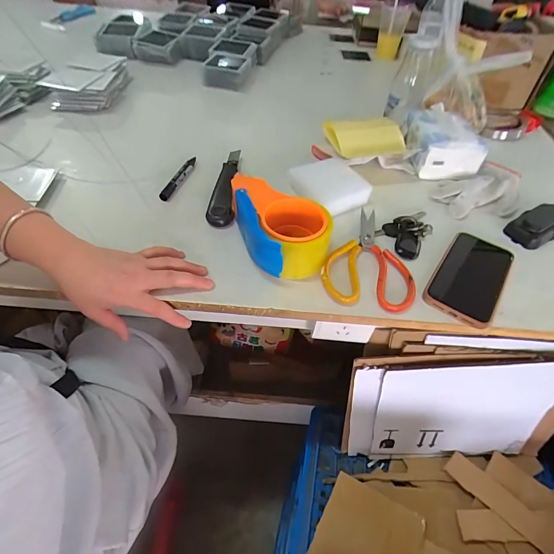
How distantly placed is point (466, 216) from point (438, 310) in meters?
0.203

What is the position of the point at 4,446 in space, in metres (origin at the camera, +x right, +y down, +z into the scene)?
(-0.183, 0.114, 0.234)

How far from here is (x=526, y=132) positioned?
0.709m

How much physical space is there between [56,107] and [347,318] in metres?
0.696

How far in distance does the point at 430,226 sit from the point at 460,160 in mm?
148

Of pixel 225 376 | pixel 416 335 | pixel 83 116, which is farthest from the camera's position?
pixel 225 376

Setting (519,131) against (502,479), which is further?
(519,131)

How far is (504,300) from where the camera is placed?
0.411 meters

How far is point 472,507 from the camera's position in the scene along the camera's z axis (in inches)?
22.31

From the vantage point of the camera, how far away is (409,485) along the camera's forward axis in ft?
1.988

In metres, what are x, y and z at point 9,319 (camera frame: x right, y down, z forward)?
(-0.419, 0.066, 0.545)

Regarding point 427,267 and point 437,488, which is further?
point 437,488

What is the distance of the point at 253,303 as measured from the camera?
1.314ft

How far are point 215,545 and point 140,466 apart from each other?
566mm

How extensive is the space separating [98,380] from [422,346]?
0.460 metres

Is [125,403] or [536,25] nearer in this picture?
[125,403]

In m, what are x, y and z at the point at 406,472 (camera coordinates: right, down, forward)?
(0.232, 0.350, 0.624)

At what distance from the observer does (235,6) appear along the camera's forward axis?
3.300ft

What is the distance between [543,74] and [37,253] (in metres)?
1.007

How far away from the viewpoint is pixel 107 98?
68.7 cm

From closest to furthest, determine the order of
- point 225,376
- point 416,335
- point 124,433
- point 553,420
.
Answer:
point 124,433 → point 416,335 → point 553,420 → point 225,376

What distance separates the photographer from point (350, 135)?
1.935 feet

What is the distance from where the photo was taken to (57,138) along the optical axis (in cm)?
70.7
